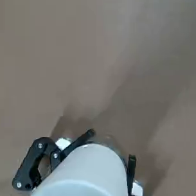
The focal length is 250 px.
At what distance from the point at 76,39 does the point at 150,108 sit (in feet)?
0.39

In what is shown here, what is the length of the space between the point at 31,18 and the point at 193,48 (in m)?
0.19

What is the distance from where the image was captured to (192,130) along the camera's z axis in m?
0.29

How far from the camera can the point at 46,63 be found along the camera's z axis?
0.997ft

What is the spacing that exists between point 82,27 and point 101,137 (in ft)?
0.43

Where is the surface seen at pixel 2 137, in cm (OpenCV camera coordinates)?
(-12.2, 5.0, 31.2)

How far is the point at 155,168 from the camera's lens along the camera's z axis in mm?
293

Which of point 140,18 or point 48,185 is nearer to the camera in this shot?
point 48,185

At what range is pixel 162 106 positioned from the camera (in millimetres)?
291

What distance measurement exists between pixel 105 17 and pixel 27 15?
93mm

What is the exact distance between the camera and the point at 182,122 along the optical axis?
289 millimetres

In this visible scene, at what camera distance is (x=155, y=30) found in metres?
0.29

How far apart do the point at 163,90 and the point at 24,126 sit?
0.574ft

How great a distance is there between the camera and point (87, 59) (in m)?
0.30

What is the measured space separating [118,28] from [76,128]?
128 mm

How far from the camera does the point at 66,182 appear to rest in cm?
13.0

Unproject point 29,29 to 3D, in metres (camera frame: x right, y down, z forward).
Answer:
(-0.083, -0.082, 0.305)

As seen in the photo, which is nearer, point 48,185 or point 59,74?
point 48,185

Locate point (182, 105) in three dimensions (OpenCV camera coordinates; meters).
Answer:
(0.097, 0.008, 0.289)

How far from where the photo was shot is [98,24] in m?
0.30

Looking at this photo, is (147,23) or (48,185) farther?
(147,23)
